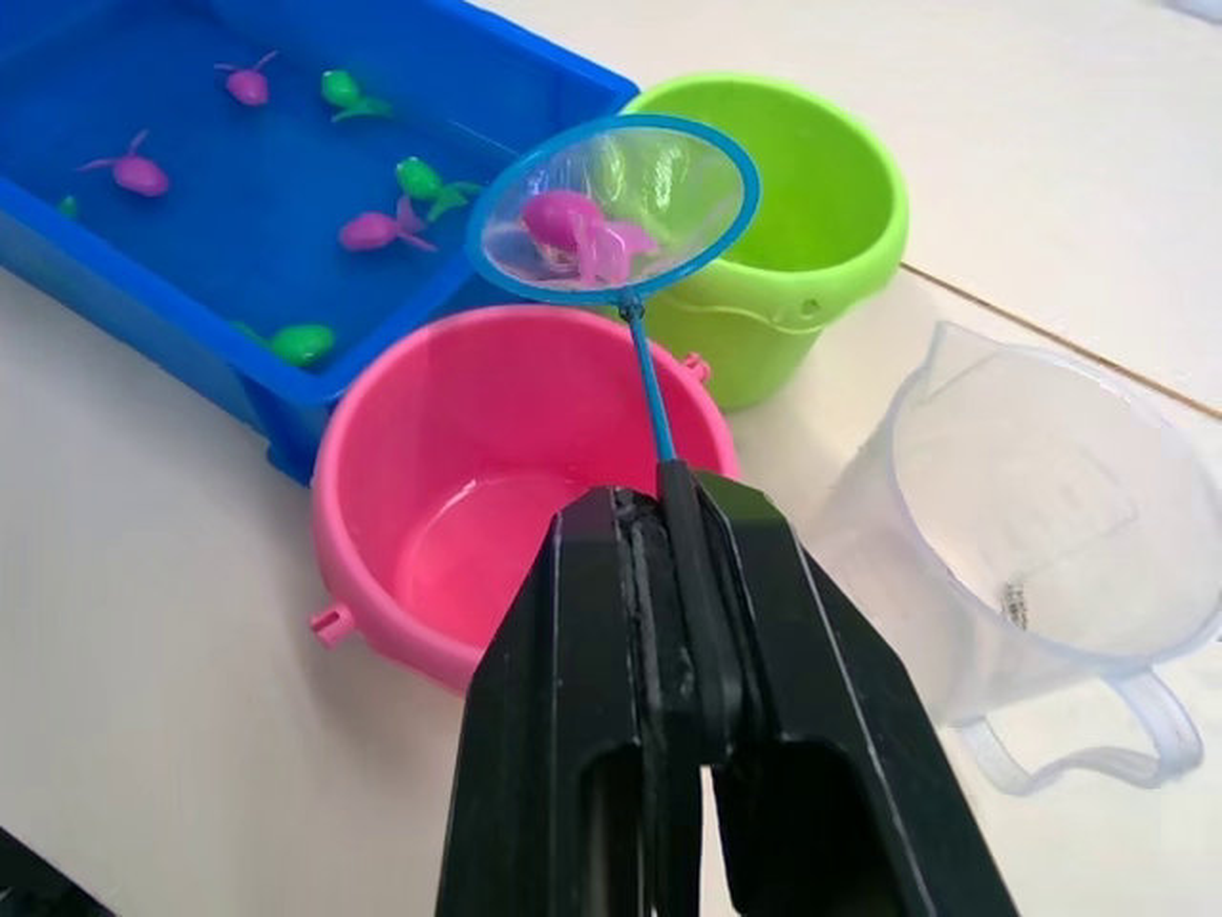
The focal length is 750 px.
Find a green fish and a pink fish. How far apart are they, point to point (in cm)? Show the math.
Green fish: at (417, 176), depth ≈ 33.2 cm
Pink fish: at (367, 234), depth ≈ 31.0 cm
Difference across the image ≈ 3.5 cm
Depth difference = 33.2 - 31.0 = 2.2 cm
Total distance = √(difference across the image² + depth difference²) = √(3.5² + 2.2²) = 4.1 cm
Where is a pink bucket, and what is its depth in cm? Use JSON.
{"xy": [506, 409], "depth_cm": 24.8}
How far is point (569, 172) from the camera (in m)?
0.21
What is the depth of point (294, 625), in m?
0.24
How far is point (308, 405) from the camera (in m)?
0.22
